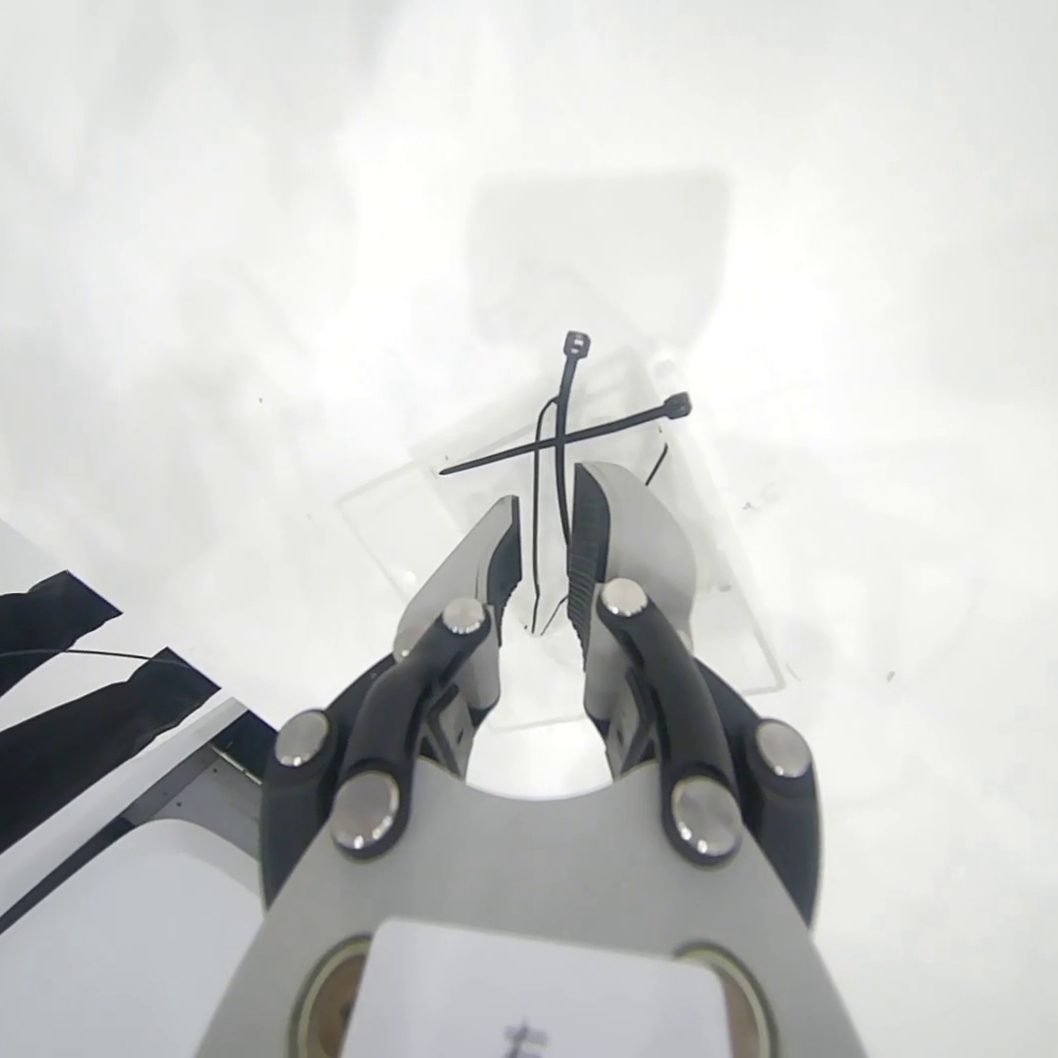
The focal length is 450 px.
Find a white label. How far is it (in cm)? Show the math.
Position in the image: (441, 990)
Opposite edges: (360, 988), (720, 988)
Apparent span = 720 - 360 = 360 px
Physical span ≈ 3.5 cm
Depth = focal length * physical span / apparent span = 450 * 3.5 / 360 = 4.4 cm
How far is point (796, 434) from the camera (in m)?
0.126
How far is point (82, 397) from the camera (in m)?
0.197
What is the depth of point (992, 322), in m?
0.105
